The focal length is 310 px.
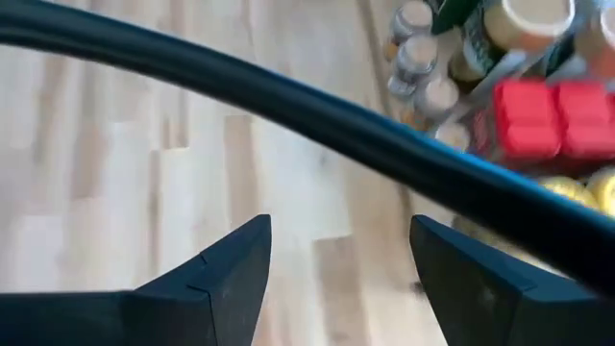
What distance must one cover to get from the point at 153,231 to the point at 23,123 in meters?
0.21

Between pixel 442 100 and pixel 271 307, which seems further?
pixel 271 307

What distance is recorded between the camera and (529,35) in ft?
0.78

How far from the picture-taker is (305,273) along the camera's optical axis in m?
0.33

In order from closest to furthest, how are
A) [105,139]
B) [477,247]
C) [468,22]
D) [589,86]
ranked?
[477,247] < [589,86] < [468,22] < [105,139]

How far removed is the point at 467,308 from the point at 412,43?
270 mm

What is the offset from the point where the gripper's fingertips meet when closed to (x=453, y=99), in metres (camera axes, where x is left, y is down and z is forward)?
(-0.114, -0.086, 0.166)

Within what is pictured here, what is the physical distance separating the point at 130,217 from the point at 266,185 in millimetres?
152

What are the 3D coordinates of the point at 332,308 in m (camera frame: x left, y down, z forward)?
(-0.021, 0.138, 0.323)

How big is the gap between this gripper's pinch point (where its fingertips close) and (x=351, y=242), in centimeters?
24.1

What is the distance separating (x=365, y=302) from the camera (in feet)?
1.07

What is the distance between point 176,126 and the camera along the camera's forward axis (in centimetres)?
36.8

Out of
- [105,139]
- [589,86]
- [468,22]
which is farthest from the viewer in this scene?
[105,139]

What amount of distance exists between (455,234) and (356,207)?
0.873 ft

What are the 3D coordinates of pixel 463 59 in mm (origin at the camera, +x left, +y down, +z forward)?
(-147, -113, 301)

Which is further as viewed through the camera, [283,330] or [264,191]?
[264,191]

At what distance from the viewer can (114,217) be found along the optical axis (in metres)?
0.34

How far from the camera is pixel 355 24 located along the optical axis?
417mm

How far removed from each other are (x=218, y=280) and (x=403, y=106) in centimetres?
32.5

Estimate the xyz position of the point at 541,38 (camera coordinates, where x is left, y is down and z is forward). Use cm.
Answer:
(-17.7, -10.6, 23.9)

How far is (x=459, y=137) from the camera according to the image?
29.4cm

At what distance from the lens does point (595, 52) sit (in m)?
0.25

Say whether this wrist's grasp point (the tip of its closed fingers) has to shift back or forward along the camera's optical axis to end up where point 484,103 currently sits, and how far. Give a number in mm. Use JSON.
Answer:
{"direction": "forward", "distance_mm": 165}

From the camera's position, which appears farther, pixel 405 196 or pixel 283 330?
pixel 405 196

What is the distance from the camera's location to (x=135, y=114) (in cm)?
36.9

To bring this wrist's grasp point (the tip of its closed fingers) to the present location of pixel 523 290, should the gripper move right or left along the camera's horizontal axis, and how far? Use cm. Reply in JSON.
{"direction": "right", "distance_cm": 2.9}

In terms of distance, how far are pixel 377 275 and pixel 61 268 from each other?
1.084 feet
